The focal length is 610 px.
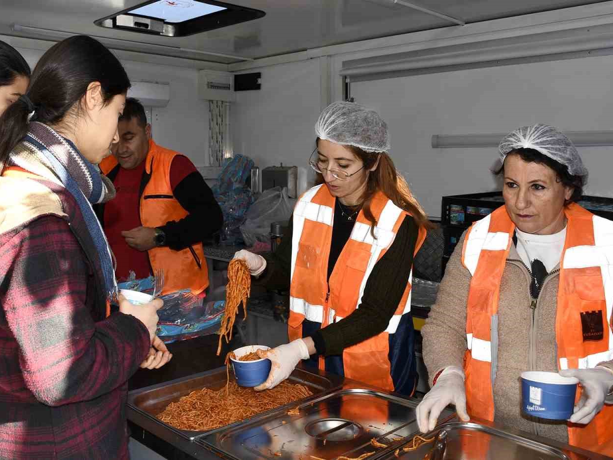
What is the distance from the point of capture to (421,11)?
3.90 metres

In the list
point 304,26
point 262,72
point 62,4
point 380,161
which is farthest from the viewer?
point 262,72

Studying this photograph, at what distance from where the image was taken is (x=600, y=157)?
402 cm

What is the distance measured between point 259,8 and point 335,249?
194 cm

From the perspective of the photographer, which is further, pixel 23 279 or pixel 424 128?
pixel 424 128

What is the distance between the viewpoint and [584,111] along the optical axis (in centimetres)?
404

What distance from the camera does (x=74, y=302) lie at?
130 cm

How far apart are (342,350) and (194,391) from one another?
66cm

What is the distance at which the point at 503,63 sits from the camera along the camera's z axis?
4357 mm

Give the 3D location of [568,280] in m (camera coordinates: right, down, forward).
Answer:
(0.89, 0.17, 2.12)

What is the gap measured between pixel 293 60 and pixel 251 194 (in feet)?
4.46

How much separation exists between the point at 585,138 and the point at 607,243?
2096 millimetres

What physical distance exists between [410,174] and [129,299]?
11.9 feet

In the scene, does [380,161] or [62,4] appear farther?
[62,4]

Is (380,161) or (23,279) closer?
(23,279)

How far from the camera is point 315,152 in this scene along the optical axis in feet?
10.4

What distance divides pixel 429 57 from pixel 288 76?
170 cm

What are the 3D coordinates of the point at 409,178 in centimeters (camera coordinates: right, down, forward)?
(84, -42, 501)

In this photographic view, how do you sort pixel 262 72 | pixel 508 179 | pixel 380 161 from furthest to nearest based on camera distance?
pixel 262 72
pixel 380 161
pixel 508 179

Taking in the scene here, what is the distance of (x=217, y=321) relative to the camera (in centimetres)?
300

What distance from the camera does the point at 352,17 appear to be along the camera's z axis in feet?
13.8

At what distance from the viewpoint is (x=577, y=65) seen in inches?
159

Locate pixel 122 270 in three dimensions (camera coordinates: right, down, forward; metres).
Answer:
(-1.24, 0.27, 4.01)
